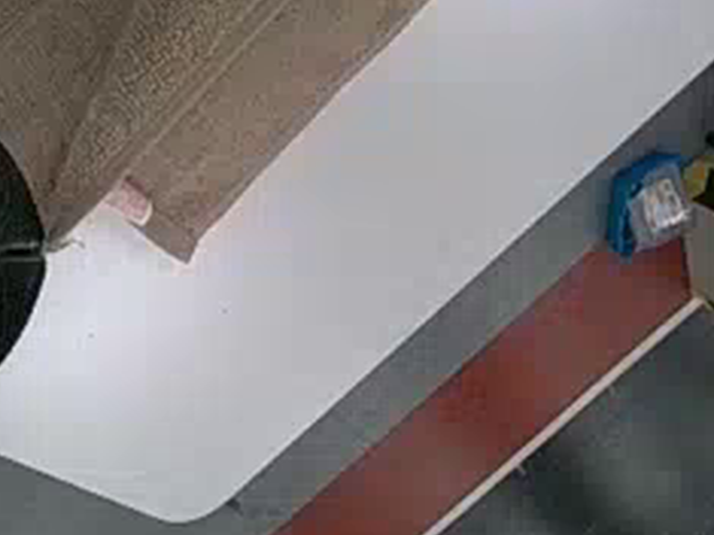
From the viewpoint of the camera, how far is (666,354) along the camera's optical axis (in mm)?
3172

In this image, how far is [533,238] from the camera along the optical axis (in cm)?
207.9

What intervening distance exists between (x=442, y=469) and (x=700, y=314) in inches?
54.70

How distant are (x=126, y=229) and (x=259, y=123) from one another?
91 millimetres

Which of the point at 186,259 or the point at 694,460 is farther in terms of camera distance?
the point at 694,460

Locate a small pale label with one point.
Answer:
(132, 202)

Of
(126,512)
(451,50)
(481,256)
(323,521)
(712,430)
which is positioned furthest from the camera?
(712,430)

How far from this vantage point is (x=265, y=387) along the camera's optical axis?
475 millimetres

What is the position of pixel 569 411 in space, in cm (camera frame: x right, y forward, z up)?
(88.8, 297.0, -61.3)

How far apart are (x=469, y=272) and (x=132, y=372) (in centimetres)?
26.9

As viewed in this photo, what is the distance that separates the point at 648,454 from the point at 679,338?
3.369 feet

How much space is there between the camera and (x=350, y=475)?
2272 millimetres

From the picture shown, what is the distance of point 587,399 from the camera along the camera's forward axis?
9.845 feet

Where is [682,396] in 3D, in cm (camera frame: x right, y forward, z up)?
(163.5, 362.8, -65.6)

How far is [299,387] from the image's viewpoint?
49.5 cm

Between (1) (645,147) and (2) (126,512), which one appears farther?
(1) (645,147)

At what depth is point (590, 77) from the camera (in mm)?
481

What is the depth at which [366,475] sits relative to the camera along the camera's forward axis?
2.33 m
